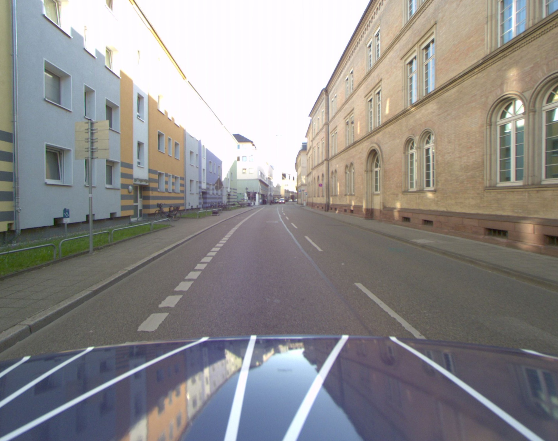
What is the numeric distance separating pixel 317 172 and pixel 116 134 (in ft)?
91.5

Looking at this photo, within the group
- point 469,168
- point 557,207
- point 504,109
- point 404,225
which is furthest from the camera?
point 404,225

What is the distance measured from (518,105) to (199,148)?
24.6m

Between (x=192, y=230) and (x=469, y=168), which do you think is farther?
(x=192, y=230)

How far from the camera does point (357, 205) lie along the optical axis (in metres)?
22.0

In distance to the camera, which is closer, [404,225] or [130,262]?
[130,262]

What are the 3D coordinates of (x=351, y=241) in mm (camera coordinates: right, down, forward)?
(2737, 788, 10928)

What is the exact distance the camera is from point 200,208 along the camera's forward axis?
2831 cm

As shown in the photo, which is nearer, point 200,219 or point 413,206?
point 413,206

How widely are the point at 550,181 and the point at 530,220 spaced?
3.74 feet

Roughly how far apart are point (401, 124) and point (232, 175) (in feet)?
117

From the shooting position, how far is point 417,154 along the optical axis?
13194mm

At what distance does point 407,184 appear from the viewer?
571 inches

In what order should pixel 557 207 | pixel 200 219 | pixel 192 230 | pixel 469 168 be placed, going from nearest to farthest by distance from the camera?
pixel 557 207, pixel 469 168, pixel 192 230, pixel 200 219

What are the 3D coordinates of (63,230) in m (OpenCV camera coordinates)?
(-7.95, 0.36, 9.31)

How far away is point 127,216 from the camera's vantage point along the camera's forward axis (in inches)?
529

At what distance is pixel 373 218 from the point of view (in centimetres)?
1986

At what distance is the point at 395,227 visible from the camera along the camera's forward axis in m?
15.0

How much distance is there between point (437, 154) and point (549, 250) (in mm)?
5406

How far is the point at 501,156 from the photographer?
29.7 feet

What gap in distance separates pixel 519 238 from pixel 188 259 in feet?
30.2

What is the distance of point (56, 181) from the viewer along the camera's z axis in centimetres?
923

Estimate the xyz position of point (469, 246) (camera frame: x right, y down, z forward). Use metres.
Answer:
(6.16, 0.79, 9.58)
